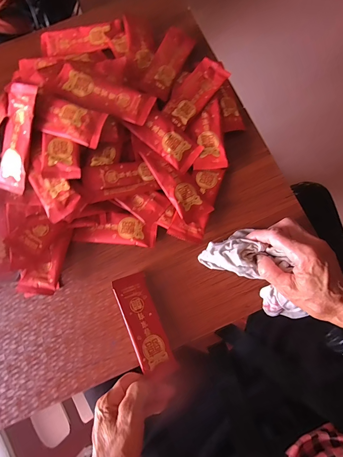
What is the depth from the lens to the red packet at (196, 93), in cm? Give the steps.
Edge pixels: (220, 63), (170, 119)
Actual size parallel to the image plane ≈ 11.1 cm
Size in the image = √((220 − 170)² + (119 − 63)²) = 75 px
Focal length ≈ 280 px
Distance = focal length × actual size ÷ size in the image = 280 × 11.1 ÷ 75 = 41.4 cm
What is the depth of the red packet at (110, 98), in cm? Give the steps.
Edge pixels: (56, 77), (149, 114)
Actual size parallel to the image plane ≈ 13.5 cm
Size in the image = √((149 − 56)² + (114 − 77)²) = 100 px
Distance = focal length × actual size ÷ size in the image = 280 × 13.5 ÷ 100 = 37.8 cm
